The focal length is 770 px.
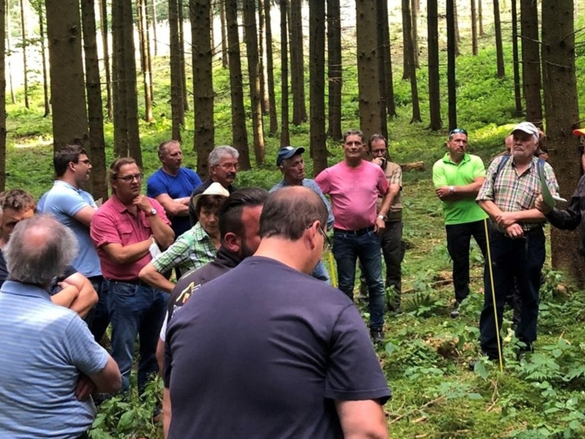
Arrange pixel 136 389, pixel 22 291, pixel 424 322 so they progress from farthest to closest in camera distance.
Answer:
pixel 424 322, pixel 136 389, pixel 22 291

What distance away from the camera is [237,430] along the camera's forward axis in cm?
239

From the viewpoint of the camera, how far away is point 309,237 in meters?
2.68

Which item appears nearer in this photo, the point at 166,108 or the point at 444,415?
the point at 444,415

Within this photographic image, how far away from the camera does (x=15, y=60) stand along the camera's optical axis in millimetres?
66206

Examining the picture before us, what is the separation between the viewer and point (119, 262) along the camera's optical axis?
615cm

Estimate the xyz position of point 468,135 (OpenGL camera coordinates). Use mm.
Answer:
(5828, 2786, -24980)

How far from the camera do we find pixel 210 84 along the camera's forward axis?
1336cm

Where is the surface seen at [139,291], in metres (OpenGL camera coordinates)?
(-1.21, -0.58, -6.33)

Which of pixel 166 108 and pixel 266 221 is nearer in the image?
pixel 266 221

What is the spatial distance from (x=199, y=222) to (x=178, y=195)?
260 cm

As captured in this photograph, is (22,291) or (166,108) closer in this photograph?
(22,291)

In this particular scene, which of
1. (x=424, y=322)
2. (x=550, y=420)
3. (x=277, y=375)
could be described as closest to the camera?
(x=277, y=375)

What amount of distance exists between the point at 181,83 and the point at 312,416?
27.8 m

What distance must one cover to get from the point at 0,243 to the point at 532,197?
167 inches

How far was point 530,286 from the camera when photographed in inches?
263

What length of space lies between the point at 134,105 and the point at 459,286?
1169 cm

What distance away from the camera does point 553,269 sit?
8884 mm

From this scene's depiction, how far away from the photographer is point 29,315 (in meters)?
3.35

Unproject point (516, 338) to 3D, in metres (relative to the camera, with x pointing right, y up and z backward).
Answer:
(2.04, -1.09, -6.87)

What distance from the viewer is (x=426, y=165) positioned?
67.4ft

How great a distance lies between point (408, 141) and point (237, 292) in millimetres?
22322

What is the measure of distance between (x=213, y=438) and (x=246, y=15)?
17.6m
